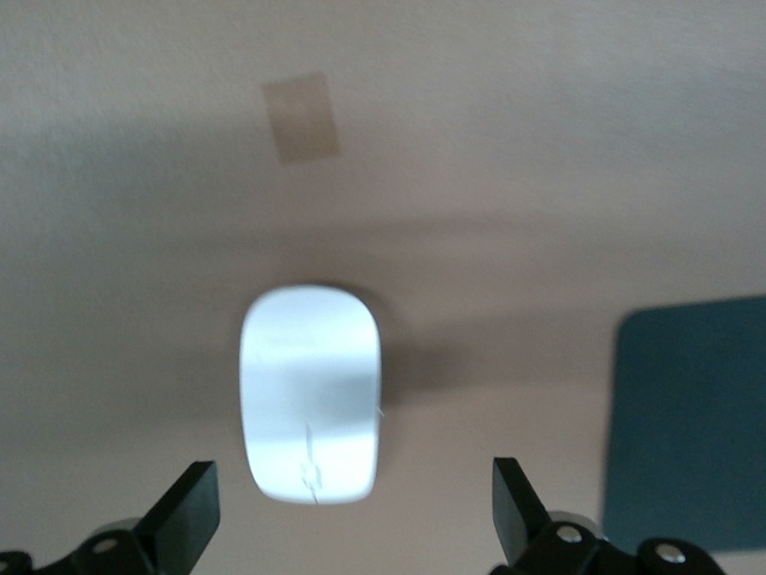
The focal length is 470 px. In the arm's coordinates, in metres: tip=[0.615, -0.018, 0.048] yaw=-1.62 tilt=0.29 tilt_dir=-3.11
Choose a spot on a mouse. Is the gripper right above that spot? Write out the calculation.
Mouse: pixel (311, 409)
Going straight down, the gripper lands at: (360, 398)
Error right in the picture: about -0.022 m
Error up in the picture: about -0.004 m
Picture right, in the arm's axes = (cos(yaw), sin(yaw)) = (cos(-1.62), sin(-1.62)) = (-0.049, -0.999)
Picture up, in the arm's axes = (-sin(yaw), cos(yaw)) = (0.999, -0.049)
Move = error right * picture right + error up * picture up = -0.022 * (-0.049, -0.999) + (-0.004) * (0.999, -0.049) = (-0.003, 0.022) m
Goal = tip + move = (0.615, -0.018) + (-0.003, 0.022) = (0.612, 0.004) m
Distance to move = sqrt((-0.003)^2 + 0.022^2) = 0.022 m
Lined up (within 0.02 m)? 0.022 >= 0.02, so no
